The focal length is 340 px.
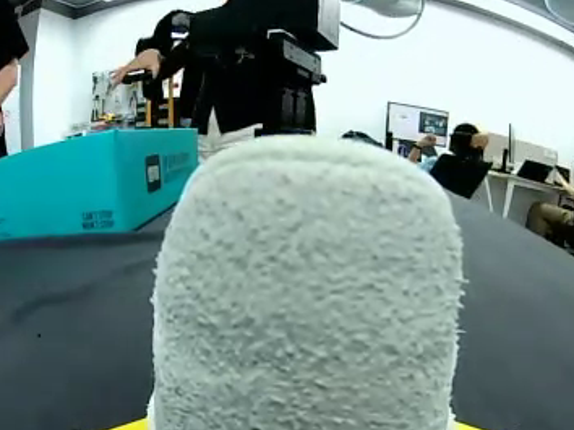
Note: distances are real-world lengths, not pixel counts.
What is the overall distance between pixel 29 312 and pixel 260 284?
0.273 metres

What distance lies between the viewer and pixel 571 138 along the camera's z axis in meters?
2.962

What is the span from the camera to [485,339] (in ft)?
0.640

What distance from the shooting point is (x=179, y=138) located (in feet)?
2.030

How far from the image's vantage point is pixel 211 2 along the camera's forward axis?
290.6 centimetres

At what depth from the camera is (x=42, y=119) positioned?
8.950 feet

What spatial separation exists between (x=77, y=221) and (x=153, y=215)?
0.407 feet

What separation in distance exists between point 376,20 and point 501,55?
1.397 meters

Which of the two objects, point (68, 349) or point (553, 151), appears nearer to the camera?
point (68, 349)

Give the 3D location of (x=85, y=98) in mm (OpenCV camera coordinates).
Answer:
(-2107, -1352, 3055)

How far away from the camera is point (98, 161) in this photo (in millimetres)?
391

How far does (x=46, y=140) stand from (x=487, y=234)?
12.083 ft

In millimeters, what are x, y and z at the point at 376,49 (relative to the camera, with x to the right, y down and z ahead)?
(818, -1617, 2931)

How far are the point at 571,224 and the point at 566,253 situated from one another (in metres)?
2.742

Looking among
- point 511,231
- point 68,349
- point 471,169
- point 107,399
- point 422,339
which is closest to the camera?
point 422,339

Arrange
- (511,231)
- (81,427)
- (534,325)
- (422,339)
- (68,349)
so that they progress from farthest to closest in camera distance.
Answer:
1. (511,231)
2. (534,325)
3. (68,349)
4. (81,427)
5. (422,339)

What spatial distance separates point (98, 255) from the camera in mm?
346

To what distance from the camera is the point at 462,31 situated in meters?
2.864

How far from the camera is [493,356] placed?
17.6cm

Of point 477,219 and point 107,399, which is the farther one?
point 477,219

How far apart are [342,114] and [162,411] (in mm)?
3193

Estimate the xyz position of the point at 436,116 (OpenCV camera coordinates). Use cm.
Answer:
(136.2, -97.9, 290.1)

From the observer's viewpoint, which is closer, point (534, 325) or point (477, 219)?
point (534, 325)
